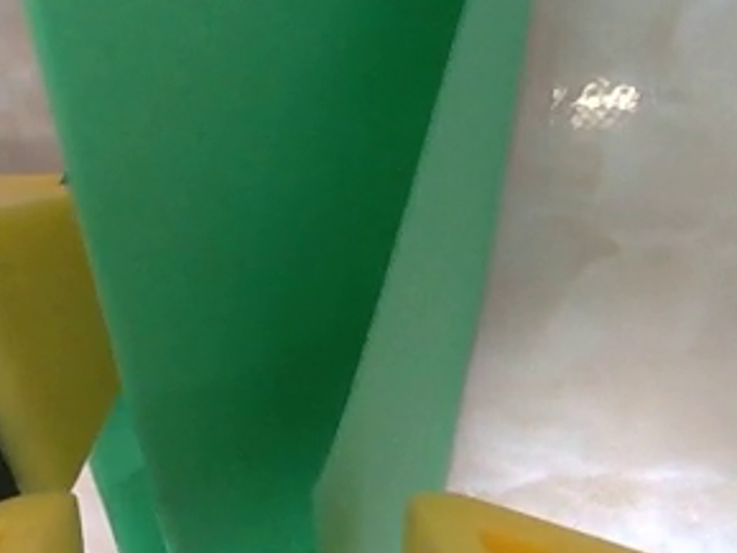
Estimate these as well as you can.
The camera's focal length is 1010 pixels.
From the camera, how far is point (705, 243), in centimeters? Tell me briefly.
The range from the camera to point (705, 243) is 12.4 cm.
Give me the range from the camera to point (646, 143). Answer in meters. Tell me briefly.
The depth of point (646, 143) is 0.123 m.
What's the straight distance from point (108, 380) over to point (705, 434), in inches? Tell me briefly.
Measured point to point, point (108, 380) and point (705, 434) are 2.8 in apart.
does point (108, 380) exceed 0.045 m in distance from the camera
yes
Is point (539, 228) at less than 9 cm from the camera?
no
